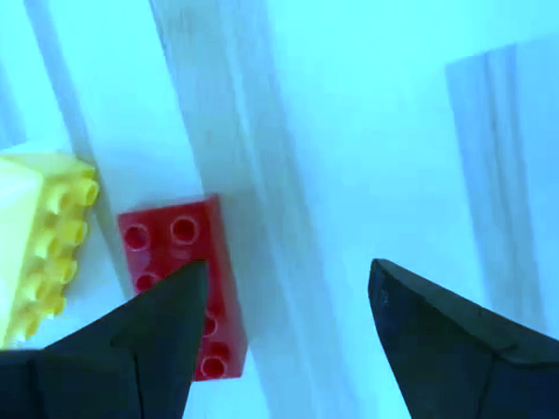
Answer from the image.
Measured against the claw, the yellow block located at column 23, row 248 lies left.
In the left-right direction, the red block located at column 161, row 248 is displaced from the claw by 4.1 cm to the left.
